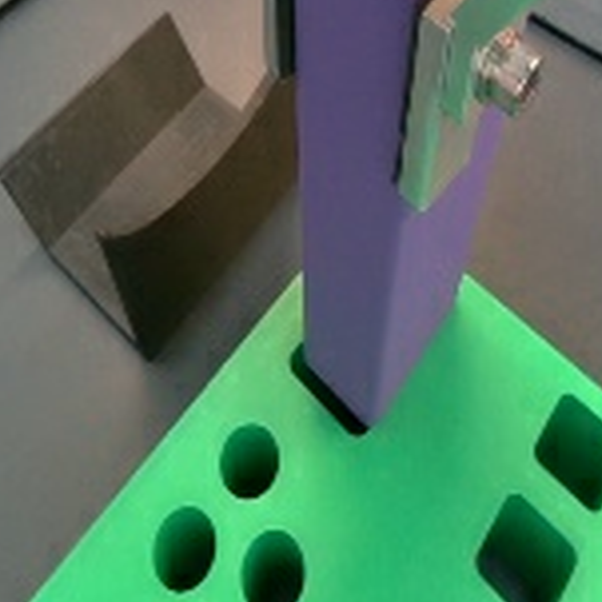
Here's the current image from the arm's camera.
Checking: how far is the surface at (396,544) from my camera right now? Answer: It's about 22 cm away.
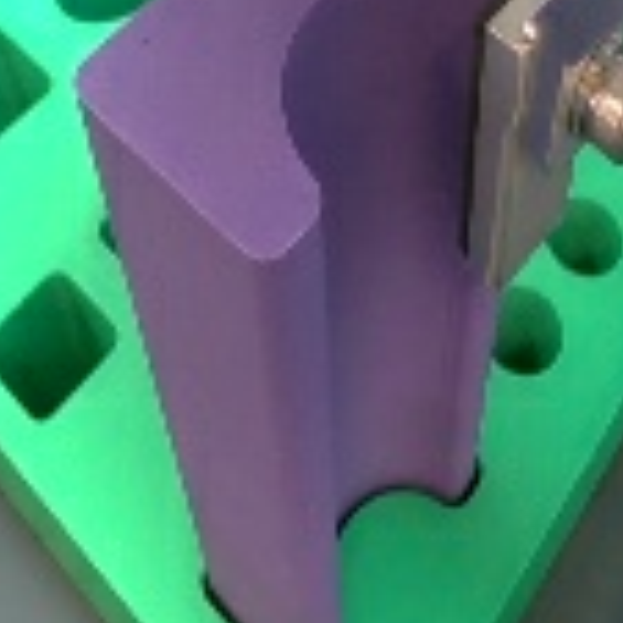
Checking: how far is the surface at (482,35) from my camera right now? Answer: It's about 10 cm away.
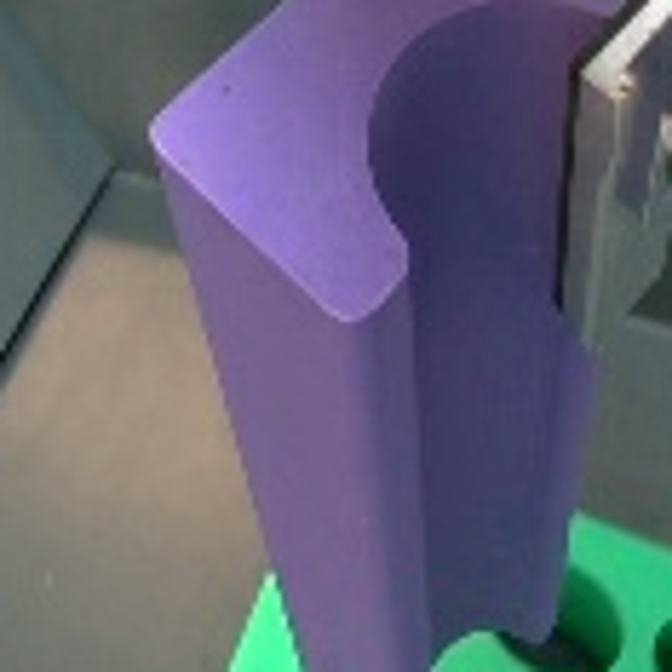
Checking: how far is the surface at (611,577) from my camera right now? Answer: It's about 35 cm away.
